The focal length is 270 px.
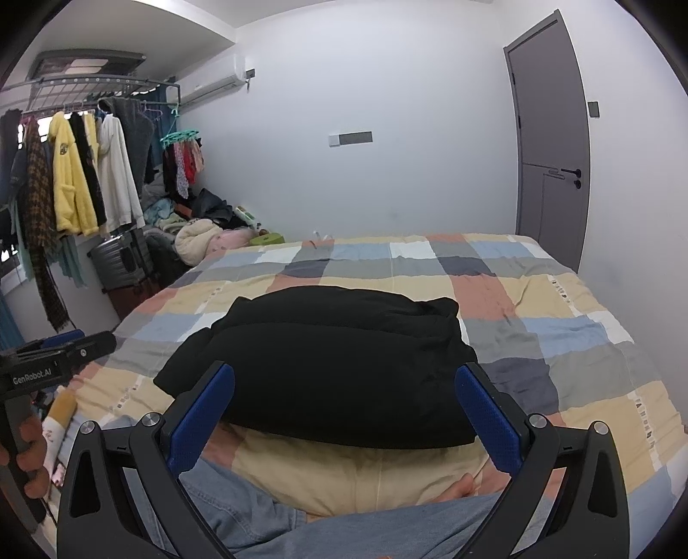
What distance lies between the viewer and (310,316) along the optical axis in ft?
1.376

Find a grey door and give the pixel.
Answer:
[551, 142]

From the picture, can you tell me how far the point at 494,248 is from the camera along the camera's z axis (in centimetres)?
97.9

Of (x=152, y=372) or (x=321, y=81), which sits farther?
(x=321, y=81)

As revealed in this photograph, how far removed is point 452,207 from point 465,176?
291 millimetres

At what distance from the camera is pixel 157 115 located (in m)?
1.229

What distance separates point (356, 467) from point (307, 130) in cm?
219.8

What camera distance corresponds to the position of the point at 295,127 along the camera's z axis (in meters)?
1.857

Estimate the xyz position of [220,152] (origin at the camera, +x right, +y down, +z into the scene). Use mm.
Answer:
(-1121, -1239, 2007)

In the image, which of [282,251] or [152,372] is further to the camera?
[282,251]

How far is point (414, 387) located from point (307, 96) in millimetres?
2226

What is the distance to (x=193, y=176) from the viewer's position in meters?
1.733

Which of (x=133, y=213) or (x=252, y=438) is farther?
(x=133, y=213)

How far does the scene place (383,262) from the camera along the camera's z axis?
1.002 metres

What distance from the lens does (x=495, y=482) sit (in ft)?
0.857

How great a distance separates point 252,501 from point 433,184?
2.171m

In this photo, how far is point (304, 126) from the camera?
1844mm

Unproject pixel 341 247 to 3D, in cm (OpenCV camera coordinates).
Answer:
(-0.8, -18.7, 120.8)
